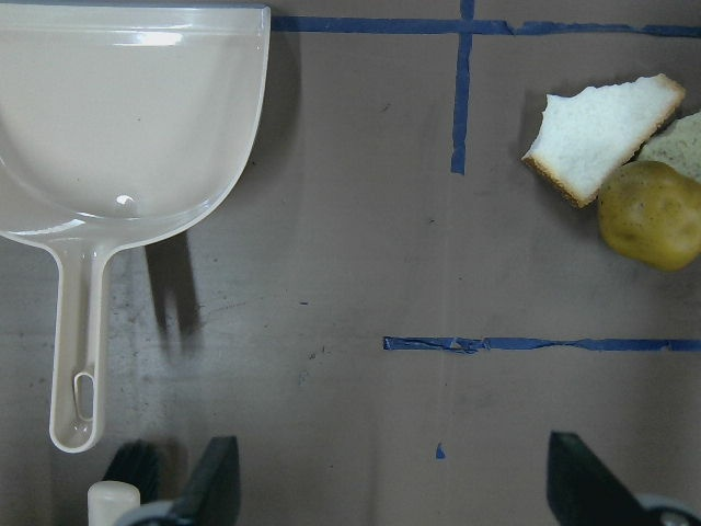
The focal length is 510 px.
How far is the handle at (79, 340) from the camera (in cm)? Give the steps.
Real size ≈ 13.4 cm
Edge pixels: (78, 452), (81, 241)
Size in the image = √((81 - 78)² + (452 - 241)²) = 211 px
Distance from the camera = focal length · real size / size in the image = 510 · 13.4 / 211 = 32.4 cm
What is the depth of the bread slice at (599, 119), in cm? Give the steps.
Real size ≈ 6.1 cm
Edge pixels: (573, 96), (634, 152)
Size in the image = √((634 - 573)² + (152 - 96)²) = 83 px
Distance from the camera = focal length · real size / size in the image = 510 · 6.1 / 83 = 37.5 cm
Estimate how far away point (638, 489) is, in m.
0.434
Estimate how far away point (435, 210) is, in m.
0.389
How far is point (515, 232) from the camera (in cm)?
39.4
